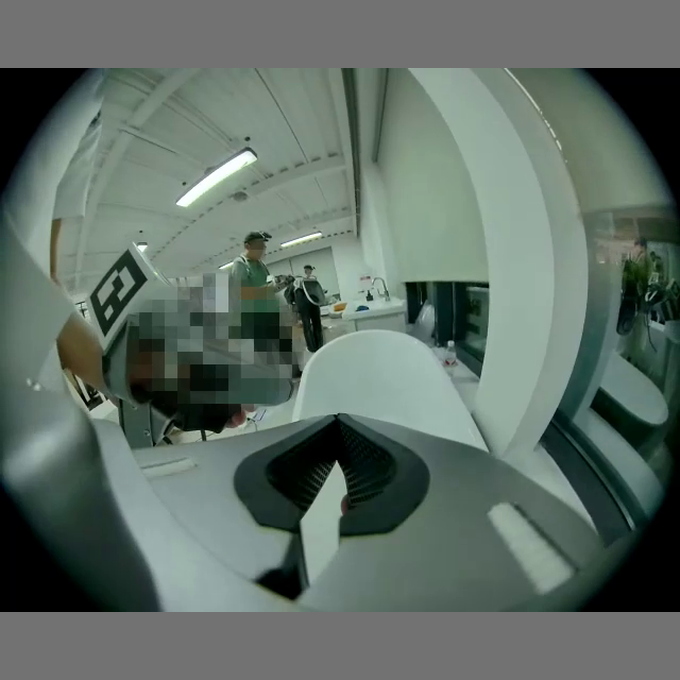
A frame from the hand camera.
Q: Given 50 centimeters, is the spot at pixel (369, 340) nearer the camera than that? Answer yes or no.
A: no
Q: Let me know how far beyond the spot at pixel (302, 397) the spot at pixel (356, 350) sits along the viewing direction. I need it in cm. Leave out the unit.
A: 38.3
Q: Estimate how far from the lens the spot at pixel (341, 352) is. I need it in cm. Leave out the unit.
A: 105.4
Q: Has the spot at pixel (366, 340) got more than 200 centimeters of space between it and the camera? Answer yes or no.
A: no
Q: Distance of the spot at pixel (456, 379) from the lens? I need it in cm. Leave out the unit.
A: 80.7
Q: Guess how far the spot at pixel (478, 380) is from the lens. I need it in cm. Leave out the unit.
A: 72.5
